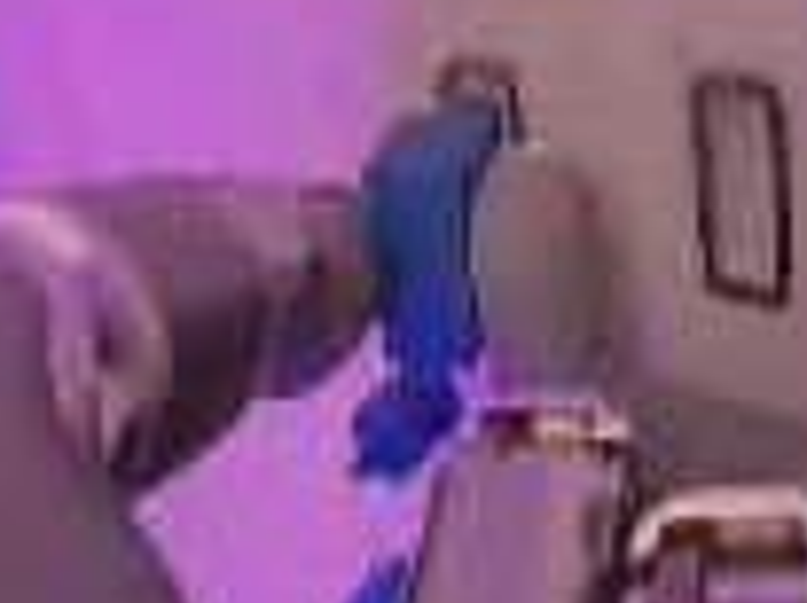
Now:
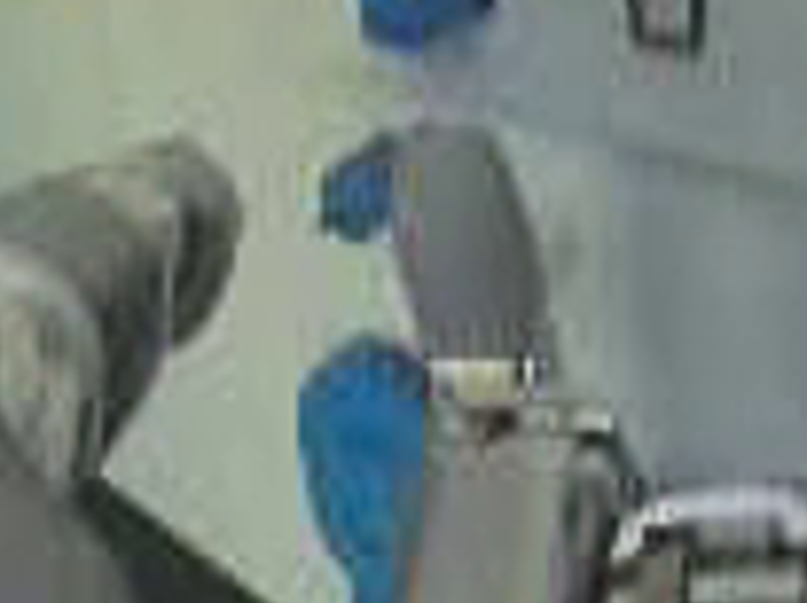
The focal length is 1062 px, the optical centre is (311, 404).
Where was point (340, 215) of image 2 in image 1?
[376, 454]
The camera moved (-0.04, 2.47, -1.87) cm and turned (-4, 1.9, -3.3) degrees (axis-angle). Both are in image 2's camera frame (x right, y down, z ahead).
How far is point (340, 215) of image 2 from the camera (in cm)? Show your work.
Match in image 1: (376, 454)
Lens distortion: too large to triangulate
Depth ≈ 20.2 cm
